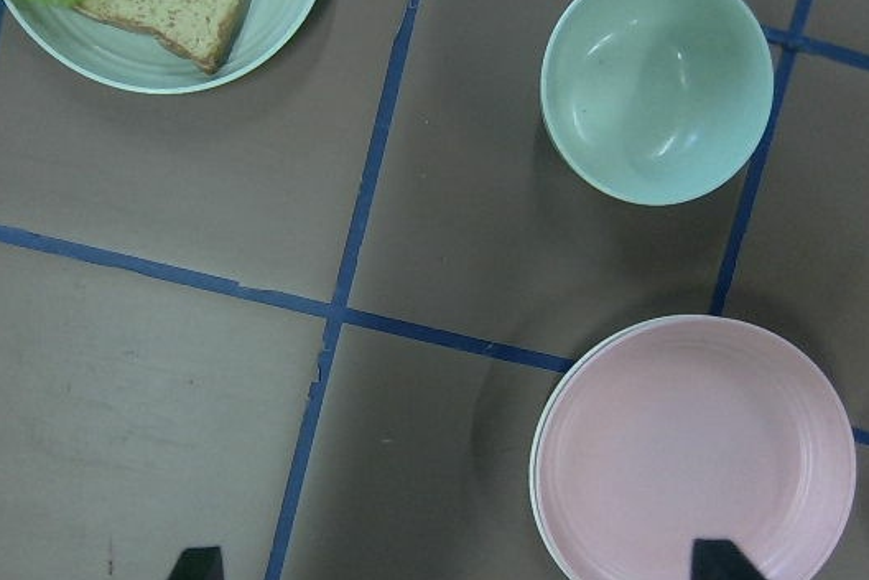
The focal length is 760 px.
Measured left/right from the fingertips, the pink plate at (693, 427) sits 7 in right.
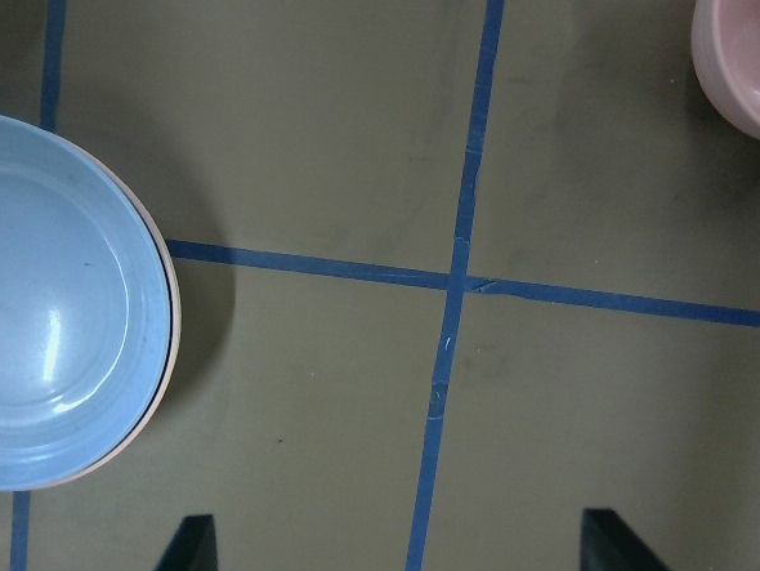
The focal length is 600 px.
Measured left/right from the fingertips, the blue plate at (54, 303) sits 7 in left.
